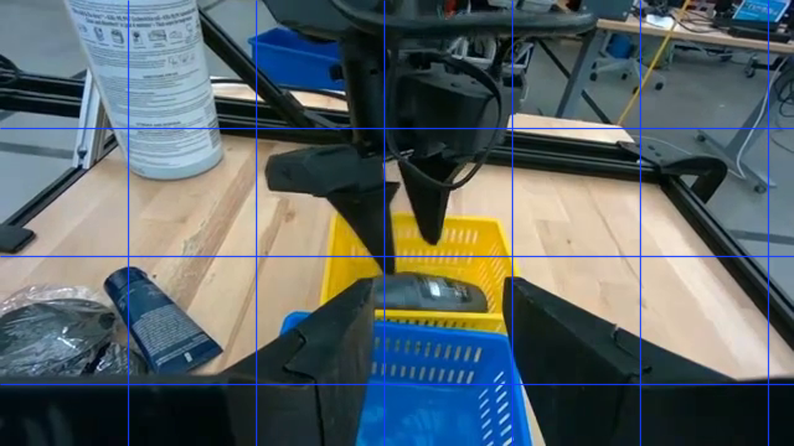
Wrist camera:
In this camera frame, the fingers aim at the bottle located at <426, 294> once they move down.
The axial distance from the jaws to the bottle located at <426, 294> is 0.177 meters.
